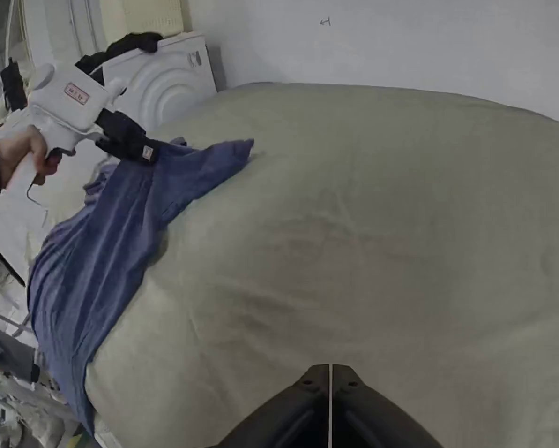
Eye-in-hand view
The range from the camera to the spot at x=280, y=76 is one thousand one hundred seventy millimetres.
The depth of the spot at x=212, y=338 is two hundred twenty-five millimetres.
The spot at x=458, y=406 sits one hundred twenty-seven millimetres from the camera.
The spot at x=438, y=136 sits four hundred forty-two millimetres from the camera.
